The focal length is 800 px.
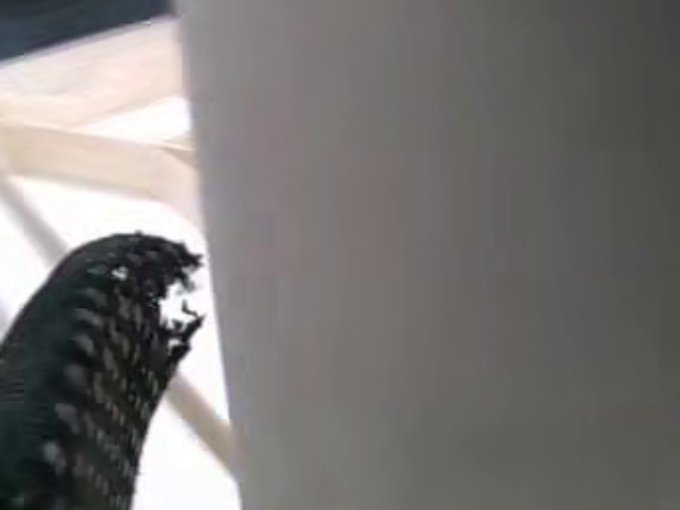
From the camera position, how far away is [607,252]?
5.3 centimetres

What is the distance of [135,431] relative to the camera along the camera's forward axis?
77 millimetres

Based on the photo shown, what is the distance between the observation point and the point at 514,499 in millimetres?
64

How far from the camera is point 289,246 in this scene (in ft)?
0.192

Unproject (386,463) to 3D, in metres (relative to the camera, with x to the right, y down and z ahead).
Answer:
(0.004, 0.017, 0.064)

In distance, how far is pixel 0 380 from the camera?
69 millimetres

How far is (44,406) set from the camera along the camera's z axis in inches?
2.60

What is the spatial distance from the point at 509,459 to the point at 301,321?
1.9 cm

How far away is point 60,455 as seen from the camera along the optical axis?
0.214 ft

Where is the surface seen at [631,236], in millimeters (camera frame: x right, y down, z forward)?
(18, -1, 52)

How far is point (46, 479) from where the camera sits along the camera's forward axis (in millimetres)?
65

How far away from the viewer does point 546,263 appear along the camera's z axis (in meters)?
0.054

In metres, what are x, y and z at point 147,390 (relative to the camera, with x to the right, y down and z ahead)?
(-0.020, 0.014, 0.080)
